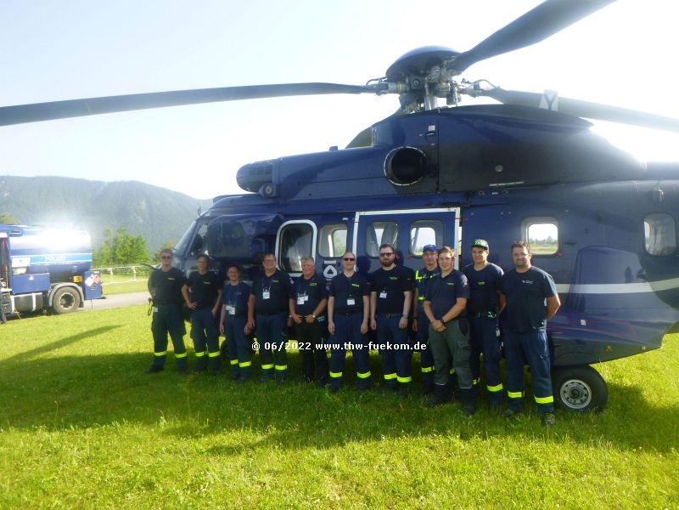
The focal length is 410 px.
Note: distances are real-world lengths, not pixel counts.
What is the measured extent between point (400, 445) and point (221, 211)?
17.1ft

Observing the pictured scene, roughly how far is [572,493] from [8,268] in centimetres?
1761

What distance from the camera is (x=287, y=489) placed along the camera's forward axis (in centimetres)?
357

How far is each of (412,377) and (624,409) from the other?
2.68 meters

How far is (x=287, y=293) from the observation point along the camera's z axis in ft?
20.4

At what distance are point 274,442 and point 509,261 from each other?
3.54 metres

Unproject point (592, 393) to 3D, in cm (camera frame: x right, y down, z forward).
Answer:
(291, 160, 477)

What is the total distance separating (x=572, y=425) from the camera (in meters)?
4.44

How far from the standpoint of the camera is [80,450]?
448 centimetres

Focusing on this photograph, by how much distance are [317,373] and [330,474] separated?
243 cm

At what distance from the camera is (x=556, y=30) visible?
3801 mm

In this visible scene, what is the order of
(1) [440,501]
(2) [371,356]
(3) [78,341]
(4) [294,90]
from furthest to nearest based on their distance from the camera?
1. (3) [78,341]
2. (2) [371,356]
3. (4) [294,90]
4. (1) [440,501]

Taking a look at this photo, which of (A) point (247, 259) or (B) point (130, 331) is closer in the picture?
(A) point (247, 259)

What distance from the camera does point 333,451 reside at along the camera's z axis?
164 inches

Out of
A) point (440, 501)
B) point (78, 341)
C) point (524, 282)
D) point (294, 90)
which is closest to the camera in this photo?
point (440, 501)

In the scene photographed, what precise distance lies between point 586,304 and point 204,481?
452 cm

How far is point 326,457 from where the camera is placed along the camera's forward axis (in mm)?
4055

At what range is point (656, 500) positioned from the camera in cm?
326

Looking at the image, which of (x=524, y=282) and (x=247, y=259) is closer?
(x=524, y=282)

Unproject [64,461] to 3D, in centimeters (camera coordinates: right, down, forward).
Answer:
(-283, 212, 426)

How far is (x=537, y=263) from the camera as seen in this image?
518cm

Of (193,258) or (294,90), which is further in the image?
(193,258)

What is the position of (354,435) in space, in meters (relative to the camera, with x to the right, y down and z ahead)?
(0.16, 1.94, 4.46)
